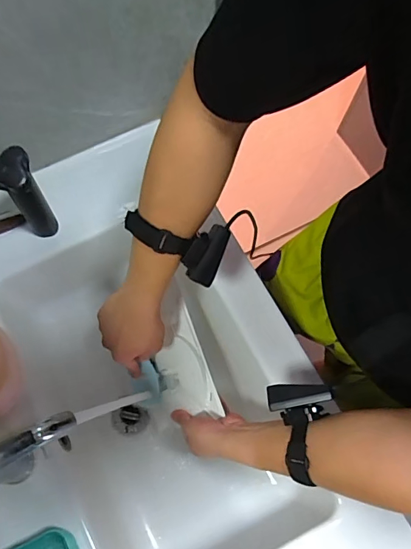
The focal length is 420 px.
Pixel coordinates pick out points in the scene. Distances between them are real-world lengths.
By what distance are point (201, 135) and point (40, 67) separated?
27.6 centimetres

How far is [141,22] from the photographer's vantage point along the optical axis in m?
0.573

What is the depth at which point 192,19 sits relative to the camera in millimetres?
599

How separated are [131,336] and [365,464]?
0.302 meters

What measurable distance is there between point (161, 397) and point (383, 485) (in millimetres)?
343

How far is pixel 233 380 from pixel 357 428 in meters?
0.313

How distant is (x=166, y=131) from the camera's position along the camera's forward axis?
415 millimetres

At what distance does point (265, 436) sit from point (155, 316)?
0.641ft

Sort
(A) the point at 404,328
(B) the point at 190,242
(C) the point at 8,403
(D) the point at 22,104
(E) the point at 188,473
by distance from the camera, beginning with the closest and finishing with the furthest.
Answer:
(A) the point at 404,328, (B) the point at 190,242, (C) the point at 8,403, (D) the point at 22,104, (E) the point at 188,473

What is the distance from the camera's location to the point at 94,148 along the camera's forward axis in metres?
0.700

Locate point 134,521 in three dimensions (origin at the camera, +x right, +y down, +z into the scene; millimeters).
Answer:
(-109, 384, 592)

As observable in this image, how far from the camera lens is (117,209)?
67.1 cm

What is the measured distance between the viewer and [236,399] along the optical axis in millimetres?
669

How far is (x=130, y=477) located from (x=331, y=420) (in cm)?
37.5

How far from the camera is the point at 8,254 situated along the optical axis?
2.034 ft

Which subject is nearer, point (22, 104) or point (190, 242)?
point (190, 242)

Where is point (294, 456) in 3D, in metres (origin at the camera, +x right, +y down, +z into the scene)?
(0.094, 0.196, 0.429)

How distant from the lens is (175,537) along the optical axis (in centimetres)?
58.2

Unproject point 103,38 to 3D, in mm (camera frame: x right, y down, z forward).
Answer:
(-129, -281, 563)

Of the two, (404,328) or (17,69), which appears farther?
(17,69)

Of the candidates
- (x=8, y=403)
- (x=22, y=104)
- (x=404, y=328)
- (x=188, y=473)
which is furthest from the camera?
(x=188, y=473)

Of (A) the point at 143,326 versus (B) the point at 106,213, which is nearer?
(A) the point at 143,326

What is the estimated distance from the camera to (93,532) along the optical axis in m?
0.566
